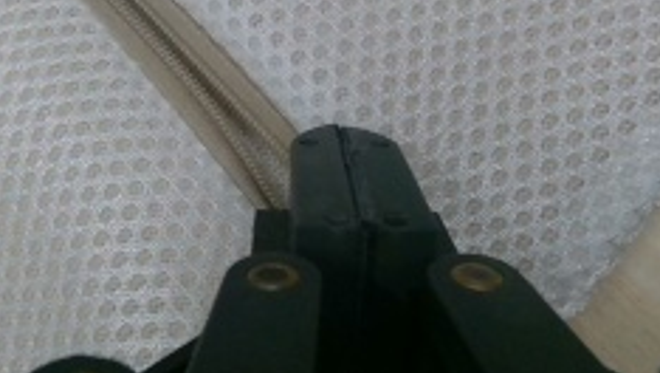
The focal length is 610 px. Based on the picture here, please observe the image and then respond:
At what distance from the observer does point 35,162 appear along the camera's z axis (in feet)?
0.38

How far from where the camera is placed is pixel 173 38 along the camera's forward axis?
4.56 inches

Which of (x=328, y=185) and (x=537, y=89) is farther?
(x=537, y=89)

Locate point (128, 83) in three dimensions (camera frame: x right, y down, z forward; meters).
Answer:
(-0.039, -0.020, 0.115)

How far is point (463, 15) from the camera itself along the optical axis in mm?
112

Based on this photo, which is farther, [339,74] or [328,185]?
[339,74]

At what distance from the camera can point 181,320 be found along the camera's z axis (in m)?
0.11

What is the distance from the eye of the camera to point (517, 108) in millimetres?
110

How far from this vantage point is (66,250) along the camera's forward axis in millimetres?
113

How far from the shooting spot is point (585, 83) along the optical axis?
4.30 inches

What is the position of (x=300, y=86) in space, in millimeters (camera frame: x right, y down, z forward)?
(-6, -19, 113)

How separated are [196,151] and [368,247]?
0.164 feet

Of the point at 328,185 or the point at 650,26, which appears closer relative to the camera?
the point at 328,185

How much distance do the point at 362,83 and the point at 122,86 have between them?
0.152 ft

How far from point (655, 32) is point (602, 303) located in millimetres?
49

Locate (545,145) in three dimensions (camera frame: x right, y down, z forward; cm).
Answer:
(3.7, -0.7, 10.9)

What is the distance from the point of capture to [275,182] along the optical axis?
101 mm

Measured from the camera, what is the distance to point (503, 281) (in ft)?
0.23

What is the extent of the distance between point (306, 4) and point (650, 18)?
0.06 m

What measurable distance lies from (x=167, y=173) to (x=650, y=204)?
8.5 centimetres

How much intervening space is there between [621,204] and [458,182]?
27 millimetres
